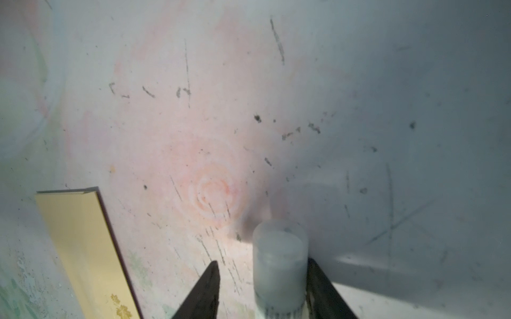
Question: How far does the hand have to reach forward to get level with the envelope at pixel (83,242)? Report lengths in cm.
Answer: 6.4

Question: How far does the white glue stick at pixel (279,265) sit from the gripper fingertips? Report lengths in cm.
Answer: 2.3

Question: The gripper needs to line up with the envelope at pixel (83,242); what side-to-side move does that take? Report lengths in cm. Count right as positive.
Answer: -16.8

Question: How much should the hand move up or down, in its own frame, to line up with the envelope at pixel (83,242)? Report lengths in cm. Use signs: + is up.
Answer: -5.0

